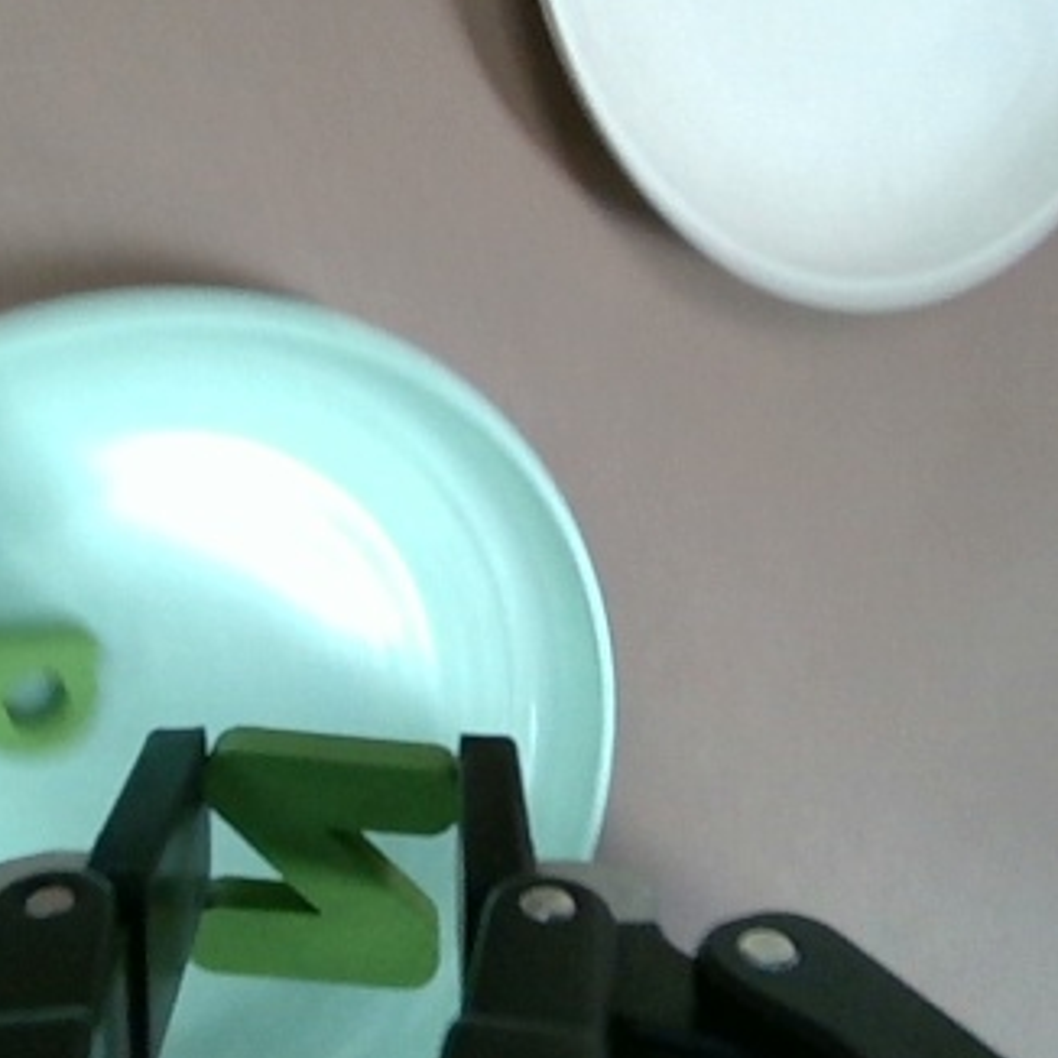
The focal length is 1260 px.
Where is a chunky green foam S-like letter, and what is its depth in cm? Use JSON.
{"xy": [345, 920], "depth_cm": 15.0}
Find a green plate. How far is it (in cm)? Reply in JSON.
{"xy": [287, 530], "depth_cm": 25.2}
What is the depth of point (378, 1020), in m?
0.283
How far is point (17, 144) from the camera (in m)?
0.226
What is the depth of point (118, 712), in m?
0.245
